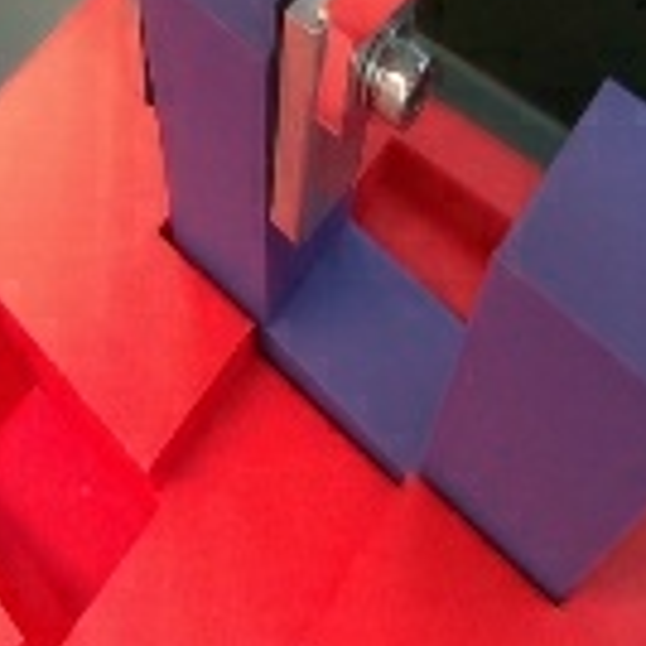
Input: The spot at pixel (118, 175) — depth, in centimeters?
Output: 18.4 centimeters
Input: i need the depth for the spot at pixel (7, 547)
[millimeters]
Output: 191 millimeters
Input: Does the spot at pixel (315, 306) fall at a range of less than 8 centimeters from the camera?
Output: no
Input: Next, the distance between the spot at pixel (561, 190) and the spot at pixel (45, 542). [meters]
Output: 0.145 meters
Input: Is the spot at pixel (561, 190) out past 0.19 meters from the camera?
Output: no
